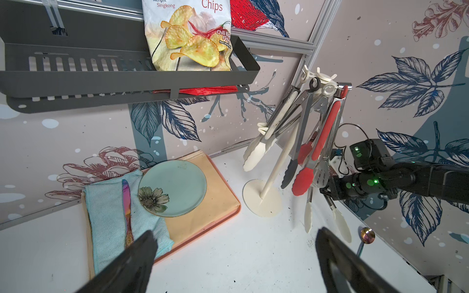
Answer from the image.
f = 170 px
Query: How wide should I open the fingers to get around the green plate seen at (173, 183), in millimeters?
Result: My estimate is 196 mm.
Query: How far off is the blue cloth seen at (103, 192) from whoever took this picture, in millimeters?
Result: Maybe 449 mm.
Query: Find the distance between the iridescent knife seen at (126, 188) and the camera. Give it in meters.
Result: The iridescent knife seen at (126, 188) sits about 0.486 m away.
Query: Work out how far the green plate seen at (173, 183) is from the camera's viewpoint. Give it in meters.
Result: Roughly 0.528 m.
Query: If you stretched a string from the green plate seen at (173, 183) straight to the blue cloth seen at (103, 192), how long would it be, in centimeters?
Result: Just about 18.1 cm.
